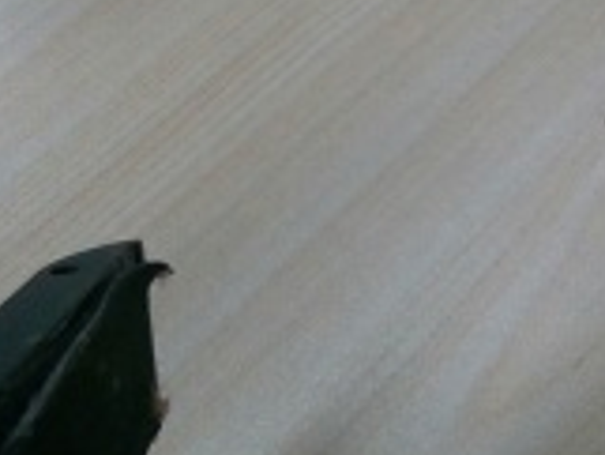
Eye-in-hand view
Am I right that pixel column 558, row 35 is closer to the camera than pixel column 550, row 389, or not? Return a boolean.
False
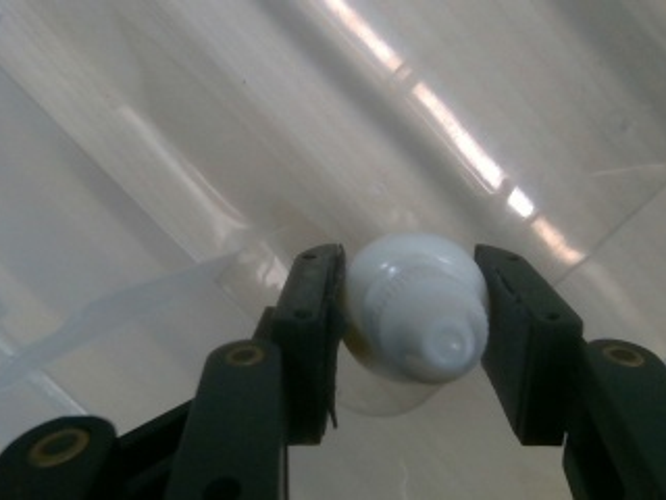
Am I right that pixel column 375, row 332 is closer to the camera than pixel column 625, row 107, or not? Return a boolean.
True
